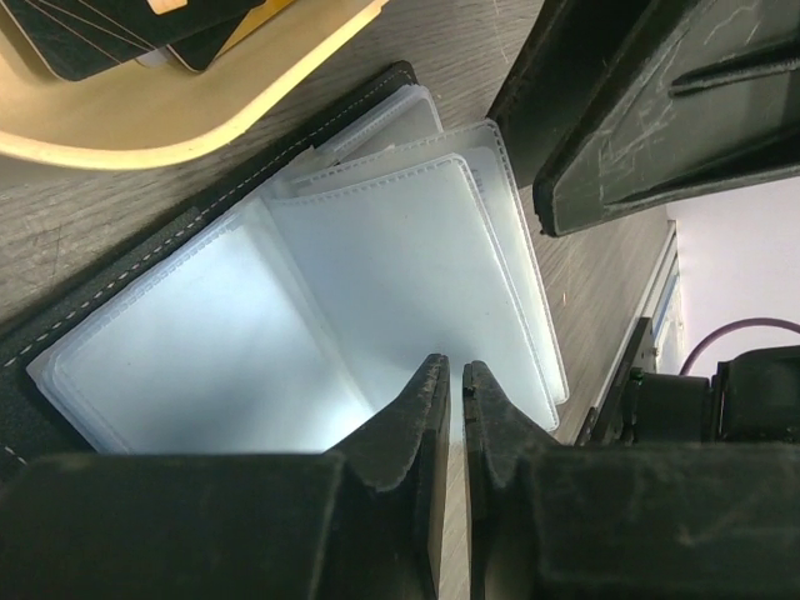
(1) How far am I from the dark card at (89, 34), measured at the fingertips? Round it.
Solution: 4 inches
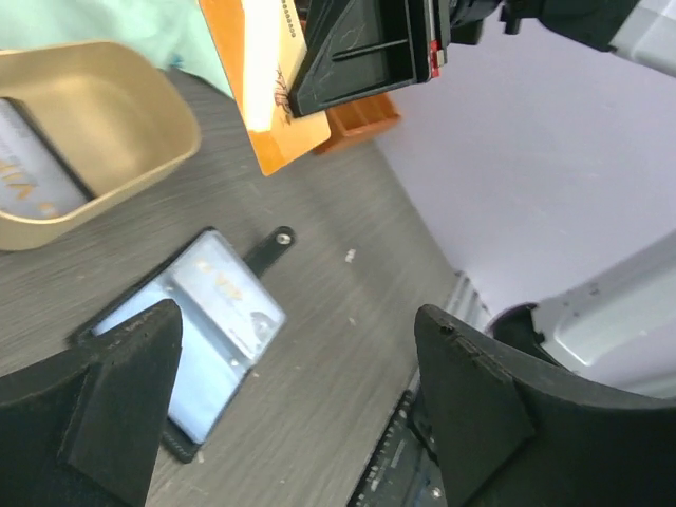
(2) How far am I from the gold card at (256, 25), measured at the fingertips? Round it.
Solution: 5 inches
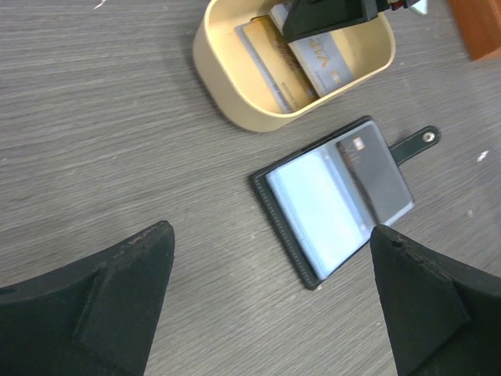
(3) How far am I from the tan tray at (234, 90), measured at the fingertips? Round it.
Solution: 5 inches
